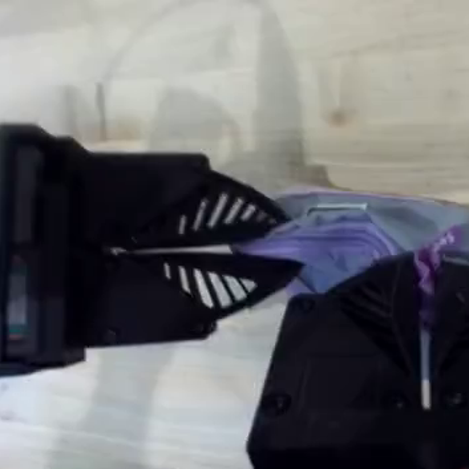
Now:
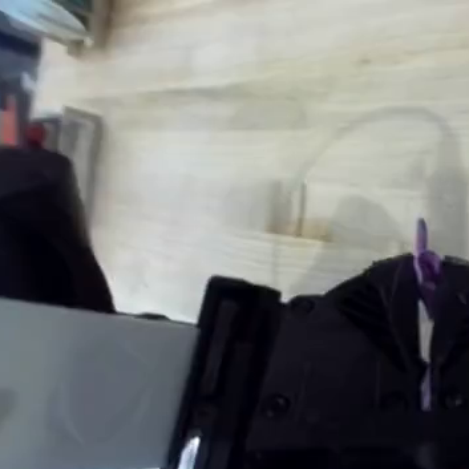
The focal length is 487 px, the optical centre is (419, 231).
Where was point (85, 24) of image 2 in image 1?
out of view
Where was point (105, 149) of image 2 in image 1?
out of view
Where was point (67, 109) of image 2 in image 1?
out of view
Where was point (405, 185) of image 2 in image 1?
[212, 67]
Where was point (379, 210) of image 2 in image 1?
[188, 97]
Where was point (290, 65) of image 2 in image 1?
out of view
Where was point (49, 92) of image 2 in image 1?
out of view
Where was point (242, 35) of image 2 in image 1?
out of view
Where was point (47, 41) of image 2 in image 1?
out of view
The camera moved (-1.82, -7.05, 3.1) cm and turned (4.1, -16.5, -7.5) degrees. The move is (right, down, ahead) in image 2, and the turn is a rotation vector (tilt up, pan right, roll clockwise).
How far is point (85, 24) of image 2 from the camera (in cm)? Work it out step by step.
In image 1: out of view, so can't triangulate
Depth by eye ≈ 62.5 cm
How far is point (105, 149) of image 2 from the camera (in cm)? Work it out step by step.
In image 1: out of view, so can't triangulate
Depth by eye ≈ 60.5 cm
